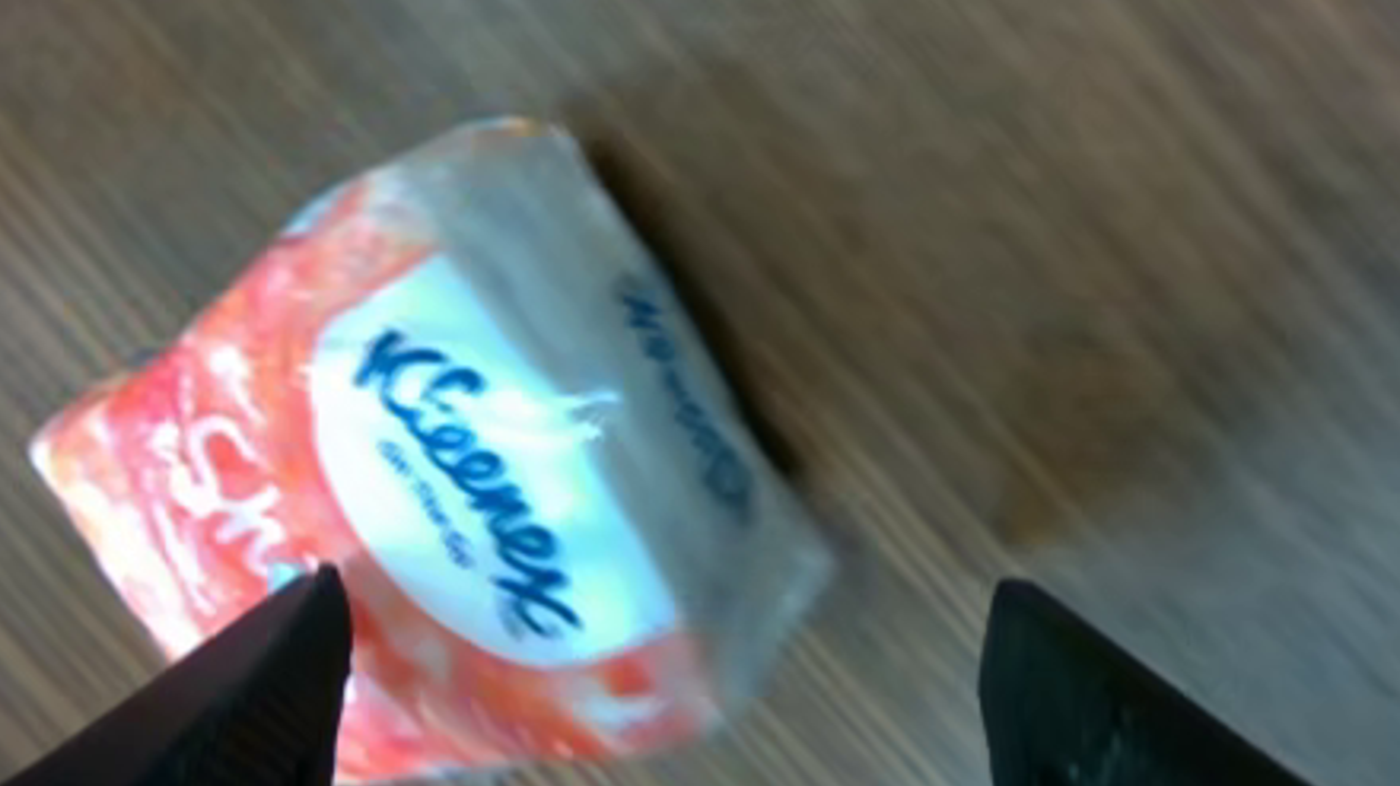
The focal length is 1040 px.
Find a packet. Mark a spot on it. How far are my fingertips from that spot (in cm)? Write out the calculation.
Where the fingertips would meet: at (663, 627), depth ≈ 9.5 cm
Packet: at (431, 415), depth ≈ 8.4 cm
Ahead = object depth - fingertip depth = 8.4 - 9.5 = -1.1 cm
Right of the fingertips ≈ -1.9 cm
Down from the fingertips ≈ -2.1 cm
Straight-line distance = √(ahead² + right² + down²) = √((-1.1)² + (-1.9)² + (-2.1)²) = 3.0 cm
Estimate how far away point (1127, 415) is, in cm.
9.2
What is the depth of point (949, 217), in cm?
9.2
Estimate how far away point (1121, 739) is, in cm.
6.7
